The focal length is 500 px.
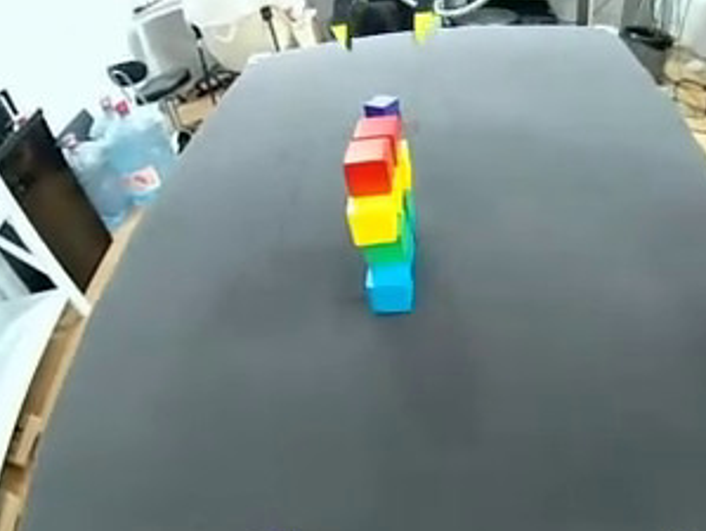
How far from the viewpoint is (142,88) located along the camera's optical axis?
240.6cm

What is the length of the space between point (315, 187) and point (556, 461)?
37.8 centimetres

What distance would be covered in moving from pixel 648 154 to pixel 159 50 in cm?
316.9

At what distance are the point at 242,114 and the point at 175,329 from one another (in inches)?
16.69

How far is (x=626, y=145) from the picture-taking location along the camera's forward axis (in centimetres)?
49.8

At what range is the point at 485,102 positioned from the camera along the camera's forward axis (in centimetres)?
61.4

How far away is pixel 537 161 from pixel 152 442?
45.3 centimetres

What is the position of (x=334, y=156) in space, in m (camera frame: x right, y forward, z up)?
(-0.026, 0.579, 0.128)

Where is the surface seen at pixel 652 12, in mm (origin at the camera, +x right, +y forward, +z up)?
(1581, 2263, 1593)

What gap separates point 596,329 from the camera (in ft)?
1.087

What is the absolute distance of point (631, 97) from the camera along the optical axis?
1.904 feet

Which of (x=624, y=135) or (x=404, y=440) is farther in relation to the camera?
(x=624, y=135)

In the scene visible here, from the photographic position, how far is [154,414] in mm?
374

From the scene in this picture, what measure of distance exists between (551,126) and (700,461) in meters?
0.426

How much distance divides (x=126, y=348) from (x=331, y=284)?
0.208m

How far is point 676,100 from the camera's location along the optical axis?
6.779 ft

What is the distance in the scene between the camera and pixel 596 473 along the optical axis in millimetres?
255

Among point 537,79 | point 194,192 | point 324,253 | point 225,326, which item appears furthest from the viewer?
point 537,79

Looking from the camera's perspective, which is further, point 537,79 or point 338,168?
point 537,79

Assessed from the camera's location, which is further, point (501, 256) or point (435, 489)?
point (501, 256)

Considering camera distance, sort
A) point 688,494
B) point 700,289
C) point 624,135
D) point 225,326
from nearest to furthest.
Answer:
point 688,494, point 700,289, point 225,326, point 624,135

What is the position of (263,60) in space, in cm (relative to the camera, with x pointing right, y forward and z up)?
(-19.8, 94.3, 41.7)

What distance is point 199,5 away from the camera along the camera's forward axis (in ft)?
6.423
